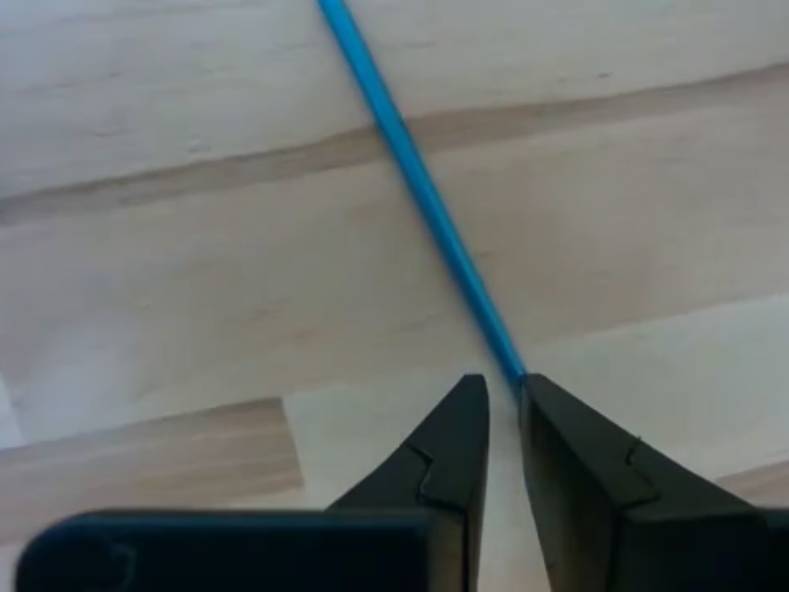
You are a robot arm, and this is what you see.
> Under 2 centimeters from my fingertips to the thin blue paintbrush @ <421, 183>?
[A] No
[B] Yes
A
